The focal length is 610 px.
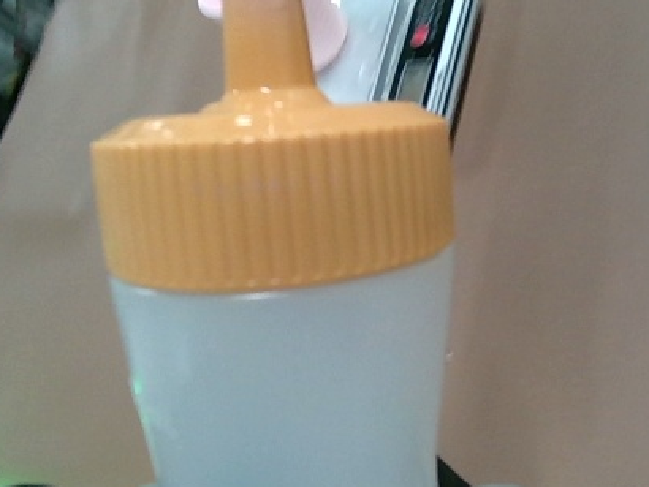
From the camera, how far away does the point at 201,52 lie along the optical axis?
61.2cm

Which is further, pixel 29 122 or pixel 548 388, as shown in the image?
pixel 29 122

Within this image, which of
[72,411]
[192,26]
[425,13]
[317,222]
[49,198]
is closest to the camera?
[317,222]

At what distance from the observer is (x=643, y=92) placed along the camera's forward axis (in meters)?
0.332

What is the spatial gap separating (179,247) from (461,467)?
0.280 m

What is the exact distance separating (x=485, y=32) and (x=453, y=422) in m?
0.263

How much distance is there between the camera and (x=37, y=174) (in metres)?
0.724

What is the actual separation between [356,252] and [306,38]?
3.7 cm

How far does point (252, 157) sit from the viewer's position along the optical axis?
0.275ft

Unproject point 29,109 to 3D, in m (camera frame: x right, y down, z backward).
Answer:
(-0.367, -0.168, -0.800)

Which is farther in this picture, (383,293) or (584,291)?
(584,291)

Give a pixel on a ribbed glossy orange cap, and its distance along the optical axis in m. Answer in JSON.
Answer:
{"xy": [276, 198], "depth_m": 0.085}

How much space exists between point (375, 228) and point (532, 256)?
0.898ft

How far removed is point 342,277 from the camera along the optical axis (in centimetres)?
9.0

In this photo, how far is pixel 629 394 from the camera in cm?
28.6

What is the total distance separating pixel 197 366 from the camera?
0.096 metres

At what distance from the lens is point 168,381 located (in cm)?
10.0

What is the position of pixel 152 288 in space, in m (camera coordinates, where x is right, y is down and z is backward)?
(-0.025, 0.007, -0.093)

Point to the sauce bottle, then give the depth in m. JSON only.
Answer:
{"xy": [293, 449], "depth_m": 0.097}
